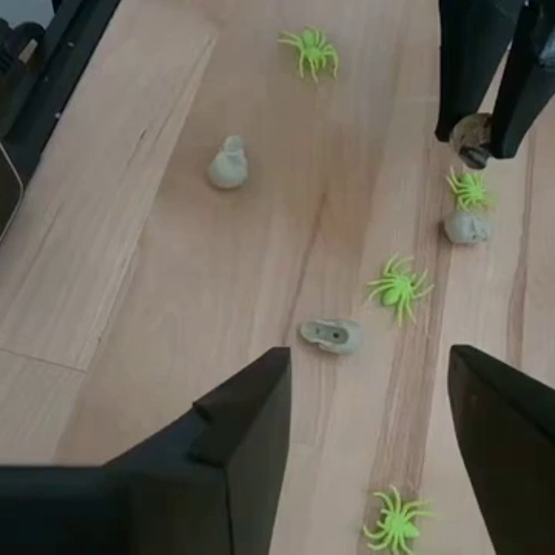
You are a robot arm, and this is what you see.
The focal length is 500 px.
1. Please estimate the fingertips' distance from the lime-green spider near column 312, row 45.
Around 199 mm.
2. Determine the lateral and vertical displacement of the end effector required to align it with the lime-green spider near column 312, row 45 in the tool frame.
Left by 14 mm / up by 77 mm.
